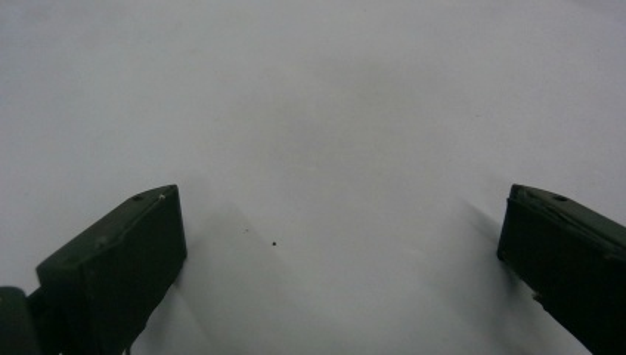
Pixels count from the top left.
[INFO] camera-to-spot at pixel (541, 215) distance (centimetres): 7.0
[INFO] far object the spot at pixel (112, 159) vs the spot at pixel (214, 55): spot at pixel (214, 55)
[INFO] lens-to-spot at pixel (197, 141) distance (centimetres): 11.3
